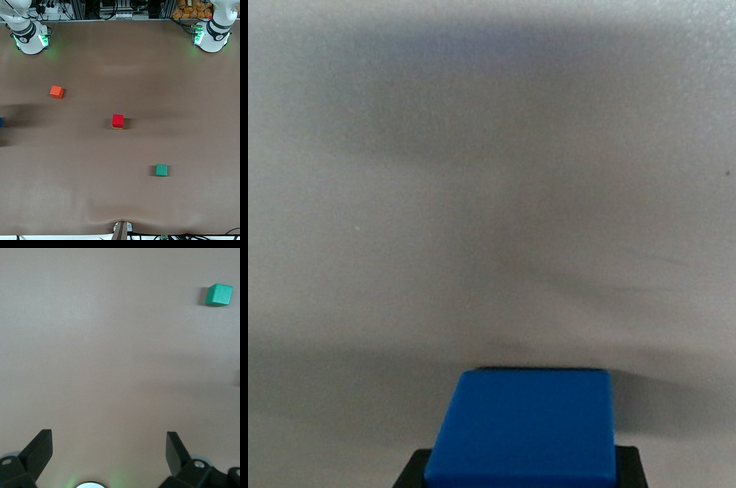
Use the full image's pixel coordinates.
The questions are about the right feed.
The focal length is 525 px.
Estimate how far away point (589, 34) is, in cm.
13.3
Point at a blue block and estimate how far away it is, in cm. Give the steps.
Location: (521, 441)
Opposite edges: (427, 485), (615, 485)
Span in pixels = 615 - 427 = 188 px
Physical span ≈ 4.7 cm
Depth = focal length × physical span / span in pixels = 525 × 4.7 / 188 = 13.1 cm
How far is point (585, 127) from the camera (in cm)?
14.3
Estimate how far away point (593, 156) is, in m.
0.146
